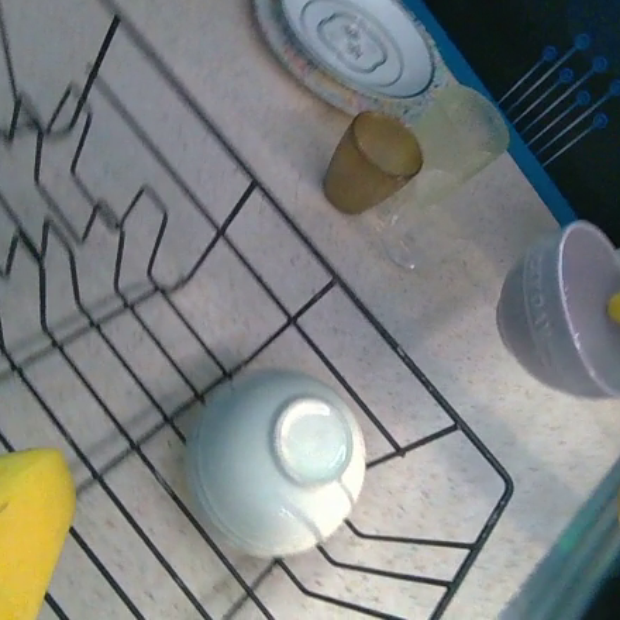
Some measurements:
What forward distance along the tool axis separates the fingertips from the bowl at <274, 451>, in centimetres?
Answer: 15 centimetres
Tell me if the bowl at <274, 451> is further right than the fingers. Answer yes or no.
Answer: no
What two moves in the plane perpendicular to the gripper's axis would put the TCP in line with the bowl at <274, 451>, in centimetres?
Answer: left: 4 centimetres, down: 14 centimetres
